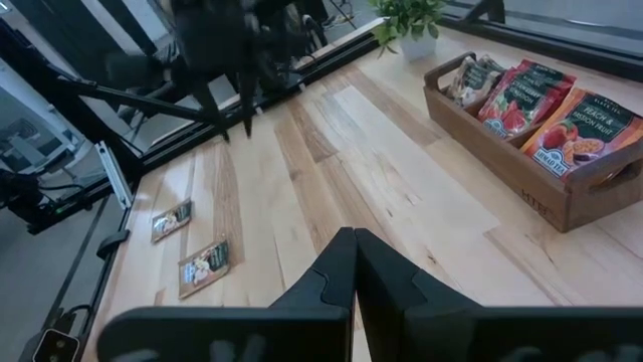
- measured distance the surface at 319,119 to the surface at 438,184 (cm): 28.2
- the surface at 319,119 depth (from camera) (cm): 58.5
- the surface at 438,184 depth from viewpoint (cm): 36.7
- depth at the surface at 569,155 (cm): 26.7
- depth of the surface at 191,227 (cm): 50.1
